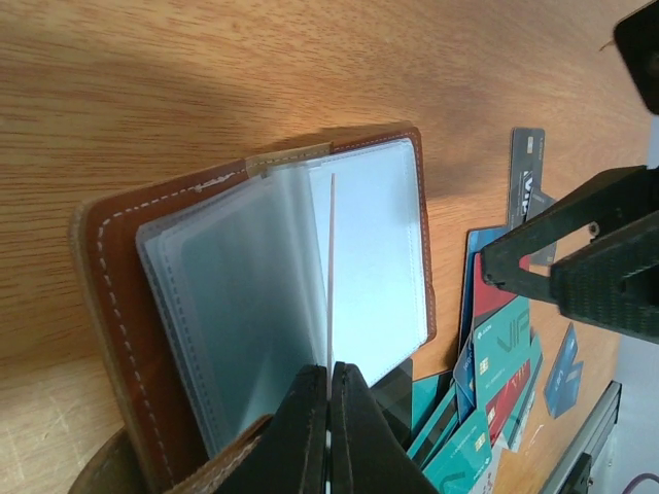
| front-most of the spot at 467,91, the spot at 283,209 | spot at 283,209 |
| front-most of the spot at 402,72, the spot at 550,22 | spot at 402,72 |
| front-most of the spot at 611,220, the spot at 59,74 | spot at 59,74 |
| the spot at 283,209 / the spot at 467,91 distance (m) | 0.14 |
